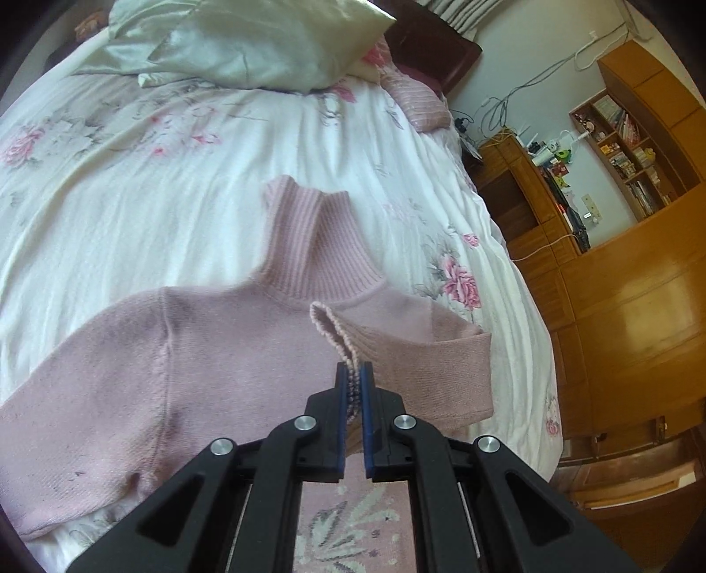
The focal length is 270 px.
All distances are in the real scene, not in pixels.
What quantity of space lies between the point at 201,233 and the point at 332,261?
0.527 ft

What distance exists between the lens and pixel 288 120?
414 mm

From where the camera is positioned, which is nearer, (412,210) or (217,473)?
(217,473)

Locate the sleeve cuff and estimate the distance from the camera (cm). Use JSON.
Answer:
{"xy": [340, 340], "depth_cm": 14.3}

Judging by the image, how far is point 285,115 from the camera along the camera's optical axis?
1.366ft

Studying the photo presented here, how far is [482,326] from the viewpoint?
475 mm

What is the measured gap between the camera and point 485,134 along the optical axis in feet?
5.644

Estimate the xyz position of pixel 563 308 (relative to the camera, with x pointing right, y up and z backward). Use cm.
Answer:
(134.3, -7.1, -132.9)

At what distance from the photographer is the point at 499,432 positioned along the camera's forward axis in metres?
0.420

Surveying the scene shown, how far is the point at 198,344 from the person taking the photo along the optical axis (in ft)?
0.717

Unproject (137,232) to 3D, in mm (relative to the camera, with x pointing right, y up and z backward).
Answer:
(-241, 73, -224)

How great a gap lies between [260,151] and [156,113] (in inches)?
8.26

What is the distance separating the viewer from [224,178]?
0.299m

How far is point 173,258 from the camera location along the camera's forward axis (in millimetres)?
243

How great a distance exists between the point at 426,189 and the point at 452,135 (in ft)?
2.123

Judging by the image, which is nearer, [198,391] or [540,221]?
[198,391]

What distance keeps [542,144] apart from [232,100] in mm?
2489

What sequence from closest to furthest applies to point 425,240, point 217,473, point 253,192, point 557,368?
1. point 217,473
2. point 253,192
3. point 425,240
4. point 557,368
